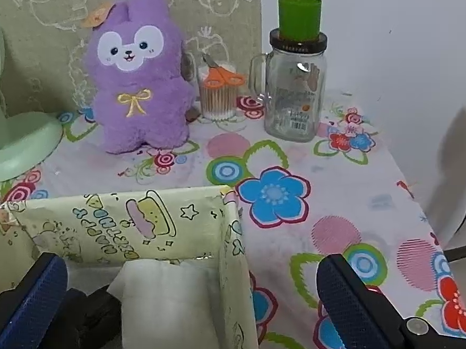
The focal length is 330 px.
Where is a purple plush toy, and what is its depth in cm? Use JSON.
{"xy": [133, 60], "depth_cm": 39.9}
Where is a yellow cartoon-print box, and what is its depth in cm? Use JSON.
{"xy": [94, 230], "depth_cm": 25.5}
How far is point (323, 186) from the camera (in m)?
0.358
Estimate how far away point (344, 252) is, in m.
0.287
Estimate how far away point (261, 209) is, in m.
0.343
